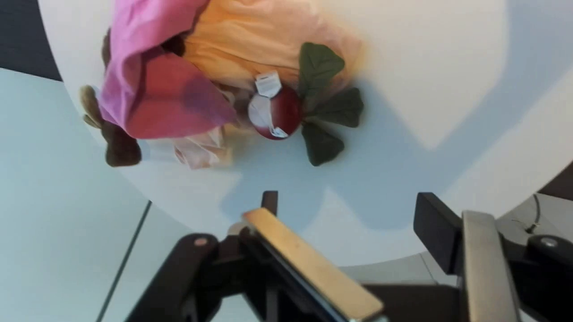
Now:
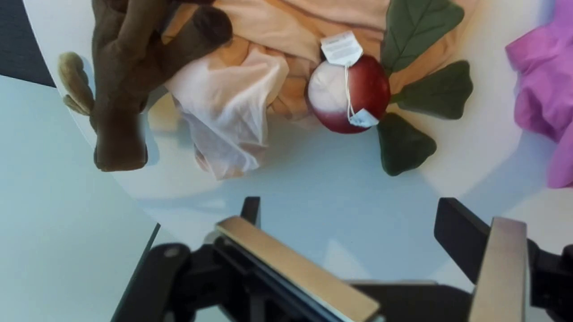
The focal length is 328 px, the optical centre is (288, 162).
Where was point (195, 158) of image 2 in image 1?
[176, 155]
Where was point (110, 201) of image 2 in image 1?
[108, 185]
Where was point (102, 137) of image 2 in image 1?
[110, 143]
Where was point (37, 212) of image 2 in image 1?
[47, 195]
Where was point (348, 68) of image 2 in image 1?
[270, 98]
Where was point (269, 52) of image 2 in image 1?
[222, 87]
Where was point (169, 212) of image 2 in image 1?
[158, 193]
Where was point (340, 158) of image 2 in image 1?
[279, 153]
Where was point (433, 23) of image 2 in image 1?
[326, 68]
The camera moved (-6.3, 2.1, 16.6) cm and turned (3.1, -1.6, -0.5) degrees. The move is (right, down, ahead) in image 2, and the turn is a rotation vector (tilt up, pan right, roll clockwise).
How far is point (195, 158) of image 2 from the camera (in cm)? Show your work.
Same point in image 1: (176, 155)
Lens distortion: small
Corrected for the turn = (176, 155) rotated by (-3.1, 1.6, 0.5) degrees = (186, 172)
Parallax in y = 172 - 158 = 14 px
Pixels from centre = 172 - 162 = 10 px
Depth = (focal length * move down - pixels from centre * move ahead) / parallax = (328 * 2.1 - 10 * 16.6) / 14 = (688.8 - 166) / 14 = 522.8 / 14 = 37.3 cm
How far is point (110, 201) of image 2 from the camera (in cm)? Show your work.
Same point in image 1: (108, 185)
Lens distortion: small
Corrected for the turn = (108, 185) rotated by (-3.1, 1.6, 0.5) degrees = (119, 201)
Parallax in x = 119 - 110 = 9 px, too small to triangulate
Depth ≈ 88.3 cm
